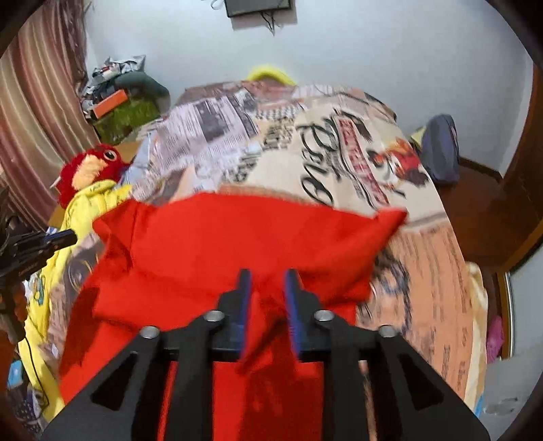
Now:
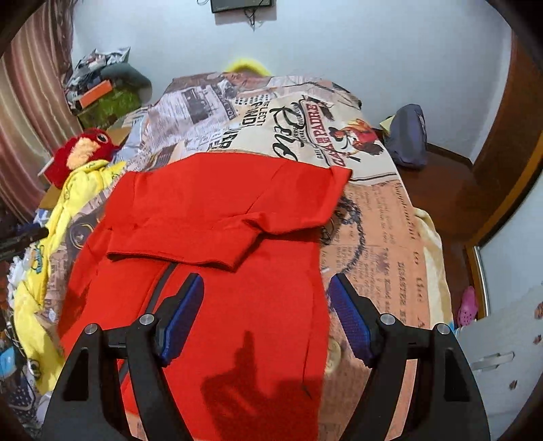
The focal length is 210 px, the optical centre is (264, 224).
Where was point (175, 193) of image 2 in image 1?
[176, 246]
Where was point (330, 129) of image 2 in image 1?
[369, 153]
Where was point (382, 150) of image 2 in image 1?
[427, 178]
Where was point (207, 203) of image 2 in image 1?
[215, 266]
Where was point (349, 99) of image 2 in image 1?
[384, 112]
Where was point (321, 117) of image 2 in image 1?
[358, 137]
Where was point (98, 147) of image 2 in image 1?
[106, 165]
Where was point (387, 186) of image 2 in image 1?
[438, 235]
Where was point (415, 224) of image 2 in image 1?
[468, 288]
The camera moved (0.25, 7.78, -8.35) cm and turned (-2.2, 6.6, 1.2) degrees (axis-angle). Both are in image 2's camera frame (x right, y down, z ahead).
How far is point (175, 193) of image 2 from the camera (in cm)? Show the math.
Match in image 1: (176, 246)
Lens distortion: too large to triangulate
Depth by eye ≈ 34.4 cm
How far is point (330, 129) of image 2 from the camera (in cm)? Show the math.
Match in image 1: (369, 153)
Lens distortion: too large to triangulate
Depth by eye ≈ 51.8 cm
